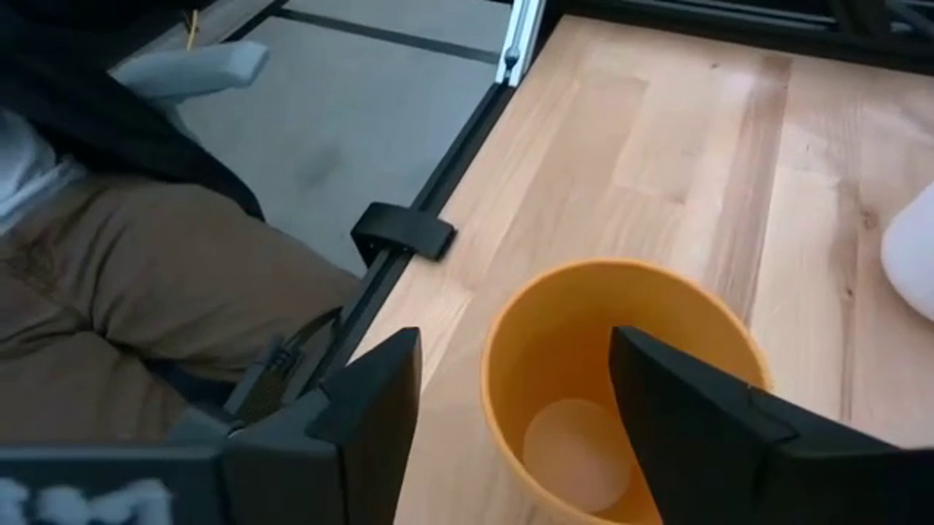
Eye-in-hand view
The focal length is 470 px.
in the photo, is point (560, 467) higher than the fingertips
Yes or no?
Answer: No.
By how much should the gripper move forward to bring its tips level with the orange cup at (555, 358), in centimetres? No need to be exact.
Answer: 7 cm.
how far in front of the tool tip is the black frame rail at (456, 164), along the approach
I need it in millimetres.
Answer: 226 mm.
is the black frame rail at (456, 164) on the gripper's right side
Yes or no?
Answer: No.
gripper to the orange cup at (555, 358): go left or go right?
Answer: Right.
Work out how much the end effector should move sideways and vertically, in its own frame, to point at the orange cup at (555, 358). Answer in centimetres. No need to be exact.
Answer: 2 cm to the right; 5 cm down.
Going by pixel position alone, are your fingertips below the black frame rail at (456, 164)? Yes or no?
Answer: Yes.
